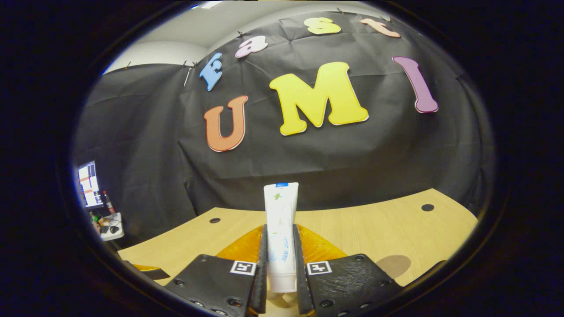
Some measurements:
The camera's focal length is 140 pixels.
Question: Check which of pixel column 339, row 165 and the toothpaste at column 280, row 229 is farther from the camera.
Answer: pixel column 339, row 165

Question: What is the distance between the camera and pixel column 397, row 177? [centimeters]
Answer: Pixel column 397, row 177 sits about 40.7 cm away.

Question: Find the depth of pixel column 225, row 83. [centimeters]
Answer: About 72.5 cm.

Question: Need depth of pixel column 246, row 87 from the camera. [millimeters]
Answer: 657 mm.

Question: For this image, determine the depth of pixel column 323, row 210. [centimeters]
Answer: Depth: 52.0 cm.

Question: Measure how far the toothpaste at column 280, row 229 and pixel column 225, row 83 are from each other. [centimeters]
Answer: Around 96.4 cm, point to point.

